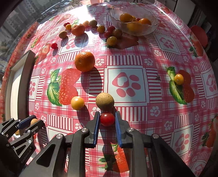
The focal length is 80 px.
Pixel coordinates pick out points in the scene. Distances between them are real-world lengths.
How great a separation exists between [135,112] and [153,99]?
0.04 m

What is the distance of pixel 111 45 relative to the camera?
15.6 centimetres

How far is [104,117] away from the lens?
10.9 centimetres

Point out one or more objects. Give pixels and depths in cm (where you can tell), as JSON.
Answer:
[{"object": "red tomato", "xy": [107, 119], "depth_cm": 10.7}, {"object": "orange", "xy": [85, 61], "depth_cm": 12.6}, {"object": "glass bowl", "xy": [152, 29]}, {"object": "yellow tomato", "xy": [77, 102], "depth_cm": 12.2}]

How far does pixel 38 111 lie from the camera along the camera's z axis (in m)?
0.15

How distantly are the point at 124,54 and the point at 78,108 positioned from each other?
0.431ft

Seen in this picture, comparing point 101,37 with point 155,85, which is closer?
point 155,85

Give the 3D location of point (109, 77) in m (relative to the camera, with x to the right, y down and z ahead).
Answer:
(0.003, -0.028, 0.146)

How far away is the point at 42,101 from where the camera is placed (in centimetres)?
15.3

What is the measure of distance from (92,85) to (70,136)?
9.6 centimetres

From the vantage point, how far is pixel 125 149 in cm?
11.4

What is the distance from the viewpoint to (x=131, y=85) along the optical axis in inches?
5.42

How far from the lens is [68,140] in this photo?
0.212ft

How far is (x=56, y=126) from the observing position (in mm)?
135

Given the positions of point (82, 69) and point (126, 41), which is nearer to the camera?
point (82, 69)

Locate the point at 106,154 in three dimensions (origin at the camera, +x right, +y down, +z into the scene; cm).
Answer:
(-0.1, 10.6, 11.5)

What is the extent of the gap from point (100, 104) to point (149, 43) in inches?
7.01

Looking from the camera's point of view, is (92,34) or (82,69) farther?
(92,34)
